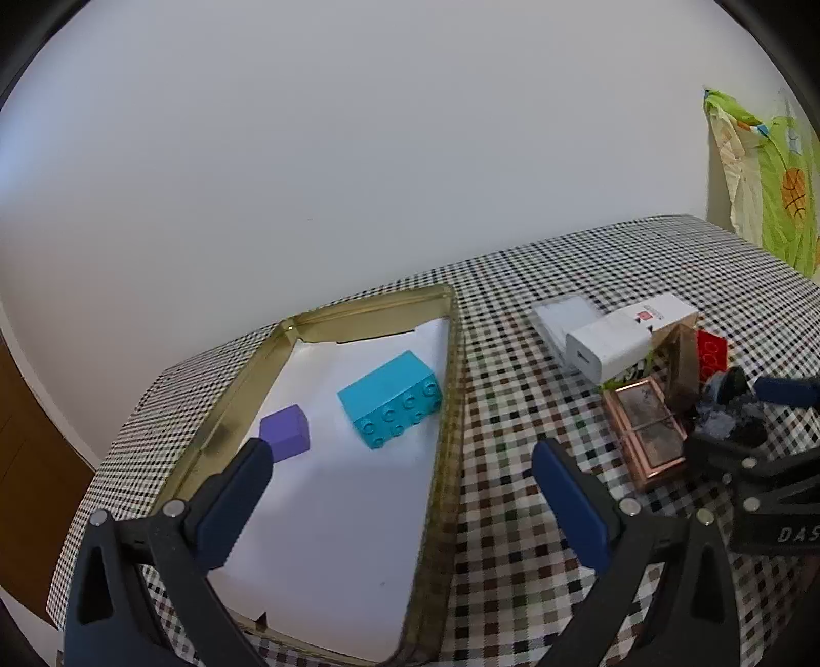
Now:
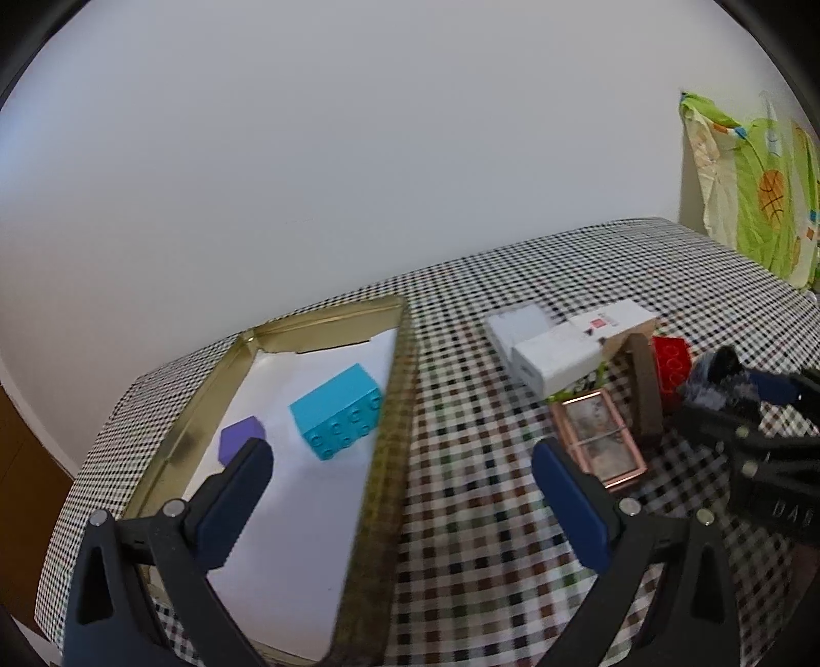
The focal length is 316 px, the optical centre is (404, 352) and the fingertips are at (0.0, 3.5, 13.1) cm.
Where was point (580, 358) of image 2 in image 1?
[634, 345]
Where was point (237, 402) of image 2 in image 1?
[275, 392]
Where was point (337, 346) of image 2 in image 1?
[381, 335]
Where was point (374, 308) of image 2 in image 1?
[418, 298]
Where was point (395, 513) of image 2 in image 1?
[453, 503]
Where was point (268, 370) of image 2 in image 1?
[307, 360]
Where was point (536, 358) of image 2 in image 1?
[592, 344]
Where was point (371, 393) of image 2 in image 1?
[426, 379]
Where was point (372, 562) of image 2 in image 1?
[436, 553]
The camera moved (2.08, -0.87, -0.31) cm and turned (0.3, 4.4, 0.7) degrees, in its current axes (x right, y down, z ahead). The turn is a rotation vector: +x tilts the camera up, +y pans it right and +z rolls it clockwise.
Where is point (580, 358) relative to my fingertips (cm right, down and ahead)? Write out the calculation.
Match in image 1: (634, 345)
Lens distortion: too large to triangulate
Depth by eye: about 16.9 cm
Right of the camera: about 10.6 cm
Down from the camera: about 0.3 cm
From the fingertips = (right, down, depth) - fingertips = (10.6, 0.3, 16.9) - (0.0, 3.5, 13.1) = (10.6, -3.2, 3.8) cm
If I closed now, would that point be between the fingertips? no
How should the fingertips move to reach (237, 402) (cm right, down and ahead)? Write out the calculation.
Match in image 1: (275, 392)
Lens distortion: too large to triangulate
Depth by eye: about 30.4 cm
Right of the camera: about -18.1 cm
Down from the camera: about 5.4 cm
From the fingertips = (right, down, depth) - fingertips = (-18.1, 5.4, 30.4) - (0.0, 3.5, 13.1) = (-18.1, 1.9, 17.3) cm
If I closed now, would that point be between the fingertips? no
